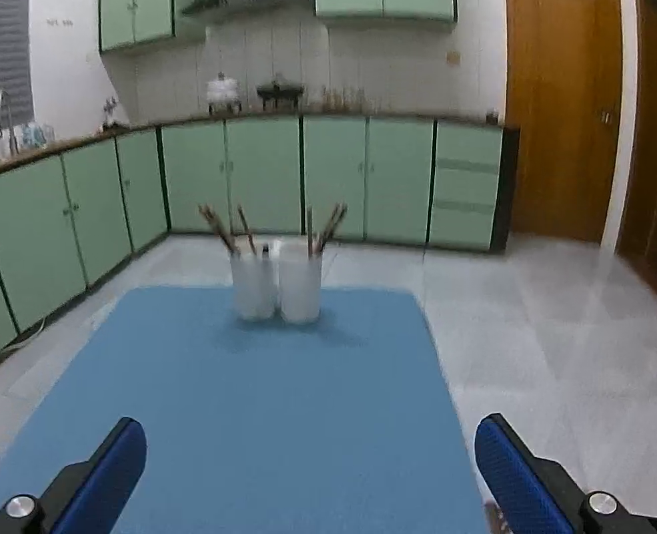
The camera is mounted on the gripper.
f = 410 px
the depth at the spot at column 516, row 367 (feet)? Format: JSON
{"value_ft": 4.4}
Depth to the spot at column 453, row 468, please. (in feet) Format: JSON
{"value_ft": 1.3}
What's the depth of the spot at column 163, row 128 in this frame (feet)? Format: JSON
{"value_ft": 7.7}
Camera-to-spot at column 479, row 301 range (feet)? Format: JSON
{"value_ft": 6.0}
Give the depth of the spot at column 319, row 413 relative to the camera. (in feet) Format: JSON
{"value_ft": 1.6}
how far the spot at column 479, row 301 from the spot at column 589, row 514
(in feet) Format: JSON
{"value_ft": 6.1}
